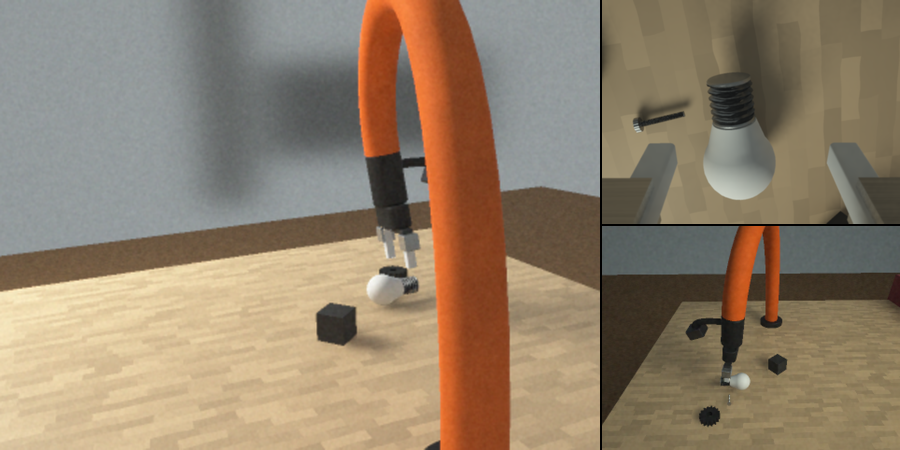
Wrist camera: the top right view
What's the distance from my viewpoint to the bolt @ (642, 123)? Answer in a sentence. I'd estimate 16.6 cm.
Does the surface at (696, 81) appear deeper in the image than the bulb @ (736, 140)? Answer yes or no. Yes.
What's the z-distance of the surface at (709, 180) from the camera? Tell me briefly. Somewhere near 15.5 cm.
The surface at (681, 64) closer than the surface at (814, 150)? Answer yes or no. Yes.
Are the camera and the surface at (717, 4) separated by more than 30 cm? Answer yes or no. No.
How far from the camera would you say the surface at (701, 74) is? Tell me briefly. Maybe 16.7 cm.
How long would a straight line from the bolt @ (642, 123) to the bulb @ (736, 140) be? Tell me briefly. Close to 6.5 cm.
